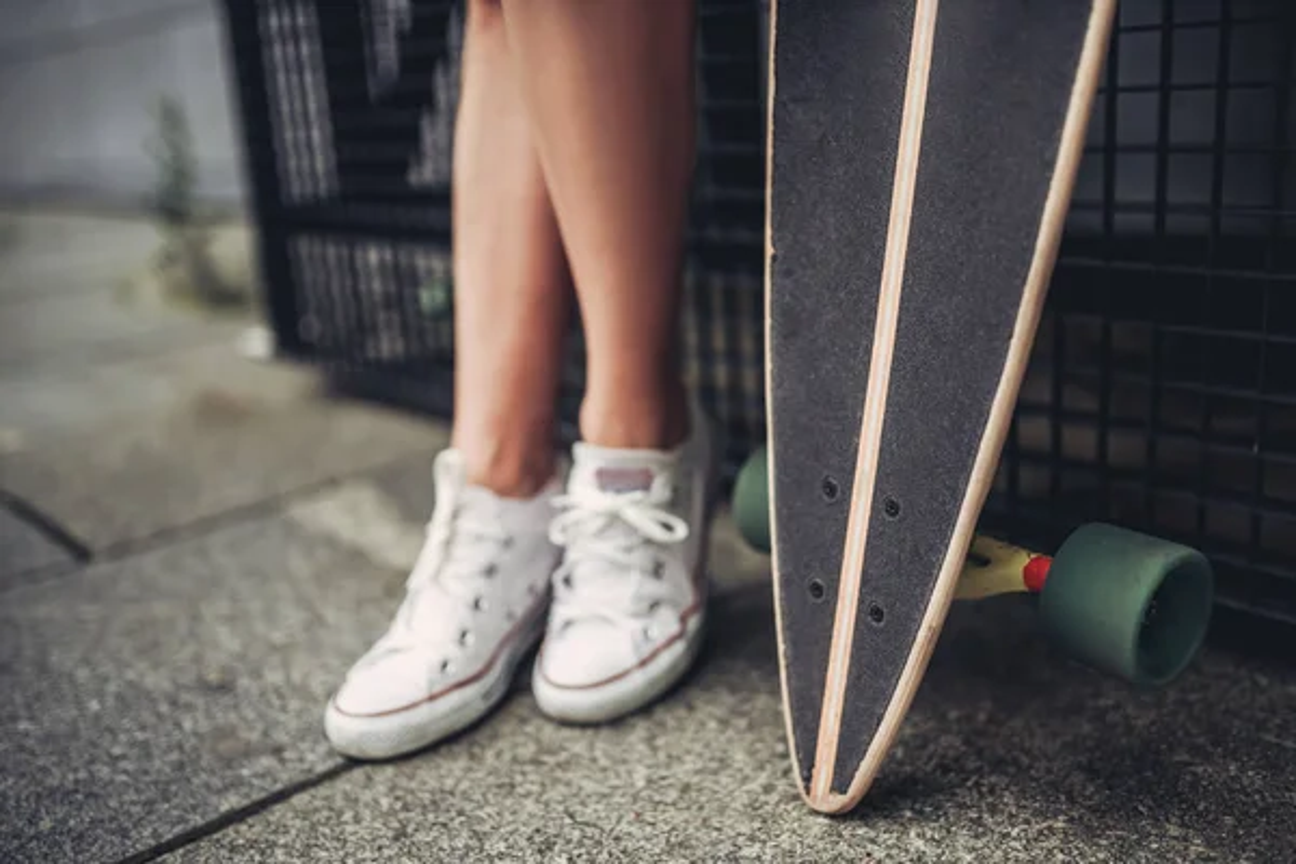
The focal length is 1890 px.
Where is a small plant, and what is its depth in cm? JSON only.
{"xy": [184, 214], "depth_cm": 239.9}
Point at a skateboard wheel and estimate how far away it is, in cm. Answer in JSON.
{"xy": [1128, 603], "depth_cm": 92.4}
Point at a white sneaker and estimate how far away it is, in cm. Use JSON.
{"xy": [627, 579], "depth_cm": 110.1}
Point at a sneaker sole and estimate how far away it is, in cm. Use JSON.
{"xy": [433, 711], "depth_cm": 107.1}
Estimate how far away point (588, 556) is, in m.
1.11
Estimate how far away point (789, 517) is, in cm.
99.8
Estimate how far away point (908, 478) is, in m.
0.94
